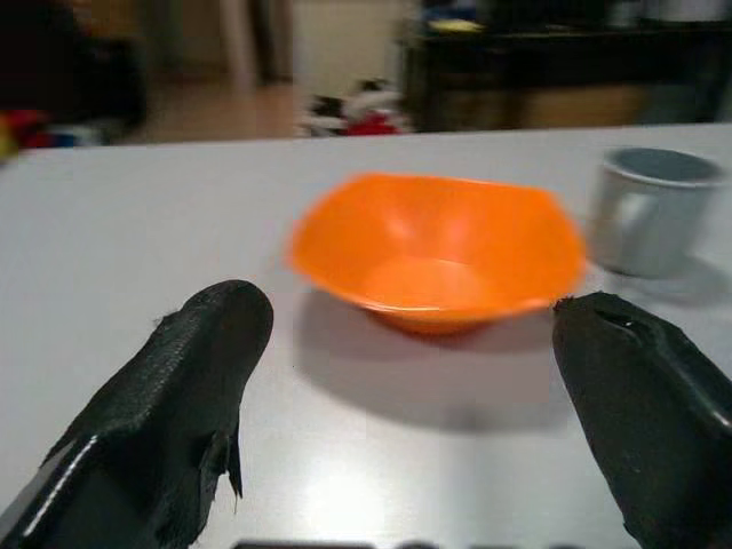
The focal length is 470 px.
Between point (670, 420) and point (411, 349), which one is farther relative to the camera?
point (411, 349)

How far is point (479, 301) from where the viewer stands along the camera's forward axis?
1.077 ft

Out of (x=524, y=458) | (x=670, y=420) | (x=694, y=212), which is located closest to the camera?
(x=670, y=420)

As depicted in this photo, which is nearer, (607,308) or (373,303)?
(607,308)

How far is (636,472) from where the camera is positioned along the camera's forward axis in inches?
2.91

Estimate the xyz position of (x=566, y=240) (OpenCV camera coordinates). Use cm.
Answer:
(13.1, -2.2, 31.0)

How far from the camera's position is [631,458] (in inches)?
2.95

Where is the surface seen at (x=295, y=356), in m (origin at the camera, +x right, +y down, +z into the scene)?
(-0.046, 0.050, 0.282)

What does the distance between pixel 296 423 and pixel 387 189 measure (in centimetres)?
19.5

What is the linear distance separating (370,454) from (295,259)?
11.5cm

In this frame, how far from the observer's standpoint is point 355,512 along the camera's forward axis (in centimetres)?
20.3

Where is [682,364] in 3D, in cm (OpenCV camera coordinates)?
(4.5, 1.3, 6.7)

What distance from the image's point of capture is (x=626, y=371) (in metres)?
0.076

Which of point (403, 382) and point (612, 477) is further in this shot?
point (403, 382)

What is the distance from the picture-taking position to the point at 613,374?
0.259 ft

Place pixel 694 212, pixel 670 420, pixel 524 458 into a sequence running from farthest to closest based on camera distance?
pixel 694 212 → pixel 524 458 → pixel 670 420

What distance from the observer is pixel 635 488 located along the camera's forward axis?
74 millimetres

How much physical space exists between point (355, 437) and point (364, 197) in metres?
0.186

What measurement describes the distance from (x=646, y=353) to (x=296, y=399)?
0.692ft

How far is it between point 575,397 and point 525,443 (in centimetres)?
15.5

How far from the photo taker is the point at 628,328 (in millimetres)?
76

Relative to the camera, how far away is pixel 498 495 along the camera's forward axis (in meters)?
0.208
